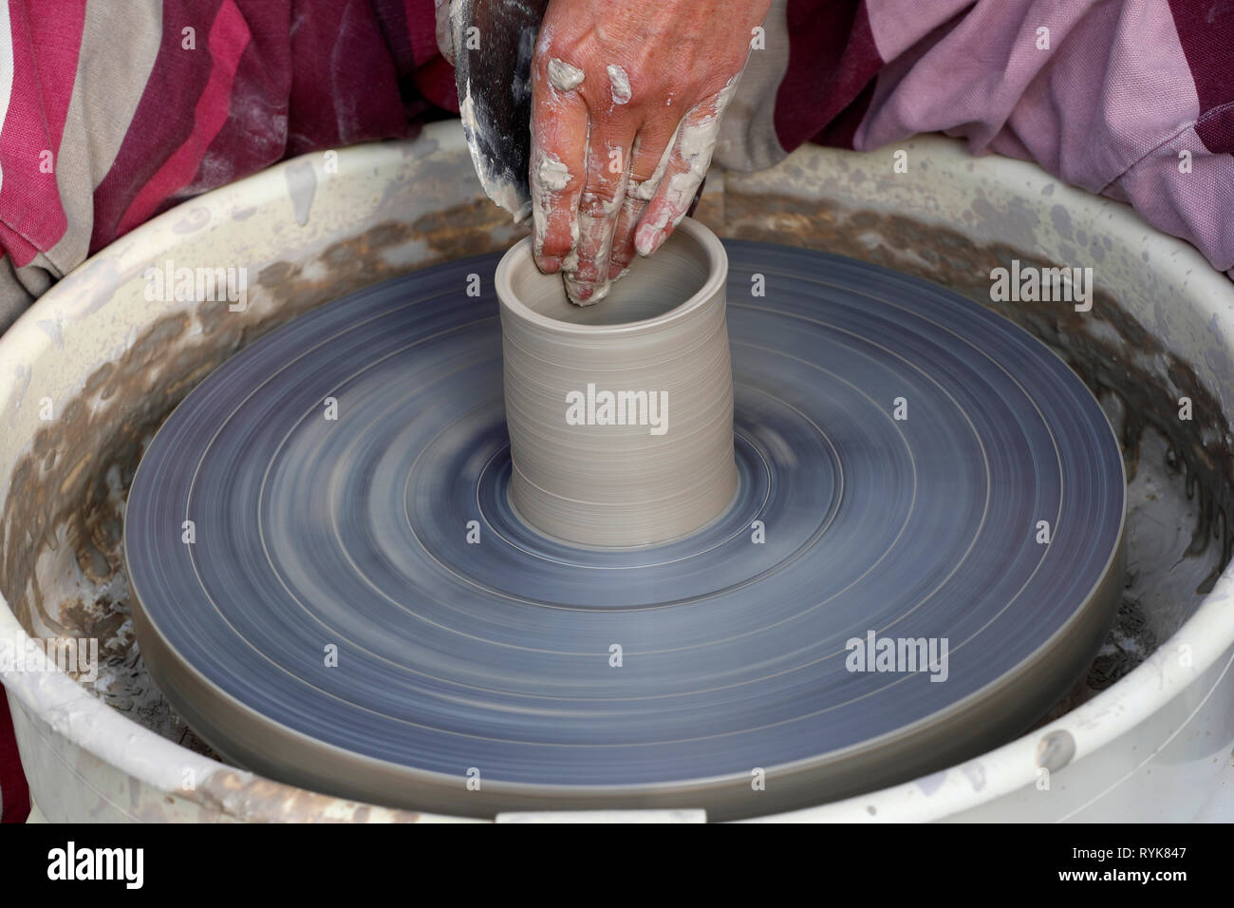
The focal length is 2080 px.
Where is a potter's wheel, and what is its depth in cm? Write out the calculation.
Position in the image: (665, 605)
Edges: (140, 583), (1117, 531)
Span in pixels = sqrt((1117 - 140)**2 + (583 - 531)**2) = 978 px
True span ~ 31.5 cm
Depth = focal length * true span / span in pixels = 2080 * 31.5 / 978 = 67.0 cm
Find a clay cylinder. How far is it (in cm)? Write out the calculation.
Position in the image: (620, 397)
Edges: (609, 545), (637, 261)
Span in pixels = sqrt((637 - 609)**2 + (545 - 261)**2) = 285 px
True span ~ 9.0 cm
Depth = focal length * true span / span in pixels = 2080 * 9.0 / 285 = 65.7 cm
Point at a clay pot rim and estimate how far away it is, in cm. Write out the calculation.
Position in the image: (625, 327)
Edges: (501, 302), (726, 277)
Span in pixels = sqrt((726 - 501)**2 + (302 - 277)**2) = 226 px
True span ~ 7.1 cm
Depth = focal length * true span / span in pixels = 2080 * 7.1 / 226 = 65.3 cm
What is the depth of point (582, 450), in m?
0.657
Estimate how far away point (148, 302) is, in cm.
77.3
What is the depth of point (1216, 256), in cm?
71.6
